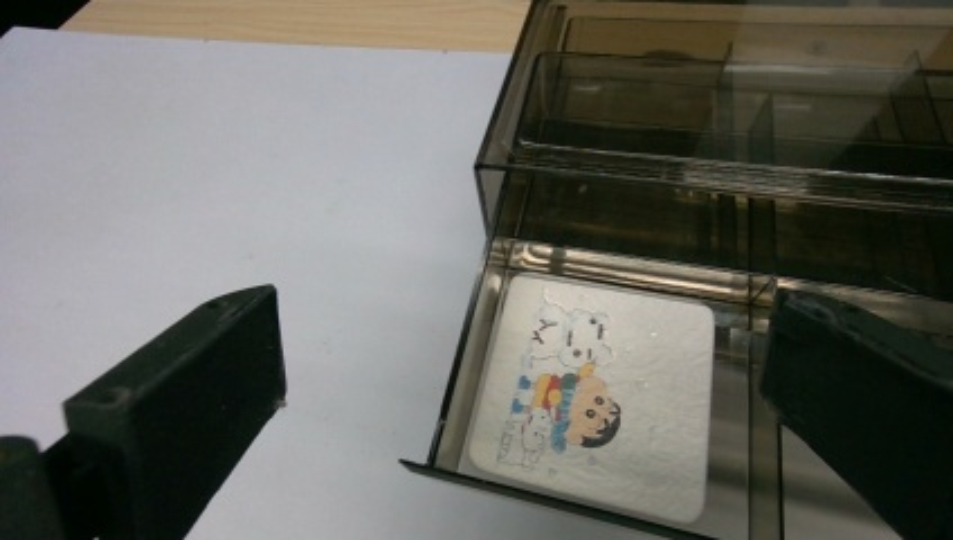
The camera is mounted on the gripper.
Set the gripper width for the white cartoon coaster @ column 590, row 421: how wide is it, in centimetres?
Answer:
5.7 cm
